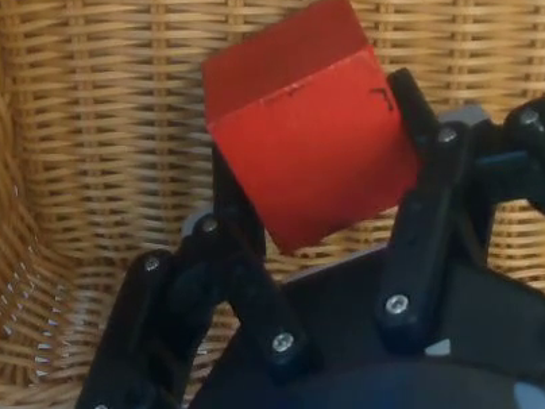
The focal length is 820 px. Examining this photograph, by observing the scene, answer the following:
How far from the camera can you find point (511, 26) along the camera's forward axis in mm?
274

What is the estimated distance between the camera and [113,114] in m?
0.29

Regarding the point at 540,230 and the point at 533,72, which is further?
the point at 540,230

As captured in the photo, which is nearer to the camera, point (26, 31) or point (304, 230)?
point (304, 230)

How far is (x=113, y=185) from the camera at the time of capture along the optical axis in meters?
0.30

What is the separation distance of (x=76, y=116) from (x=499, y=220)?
159 millimetres

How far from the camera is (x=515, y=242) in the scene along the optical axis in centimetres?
31.4

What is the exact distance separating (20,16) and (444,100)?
144 millimetres

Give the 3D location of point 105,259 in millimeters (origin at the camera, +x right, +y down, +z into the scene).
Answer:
(-65, 22, 317)

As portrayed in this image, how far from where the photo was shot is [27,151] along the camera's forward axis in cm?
29.3

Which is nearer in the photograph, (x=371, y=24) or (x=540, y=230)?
(x=371, y=24)

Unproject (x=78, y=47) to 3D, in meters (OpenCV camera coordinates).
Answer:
(-0.064, -0.052, 0.274)

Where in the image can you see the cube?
(309, 138)

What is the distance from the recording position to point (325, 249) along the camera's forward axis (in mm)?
321

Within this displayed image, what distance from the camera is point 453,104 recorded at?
28.5 cm

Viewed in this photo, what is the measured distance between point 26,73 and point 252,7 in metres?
0.08

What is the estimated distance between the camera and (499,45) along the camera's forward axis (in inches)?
10.89

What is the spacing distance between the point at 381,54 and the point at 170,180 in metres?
0.09
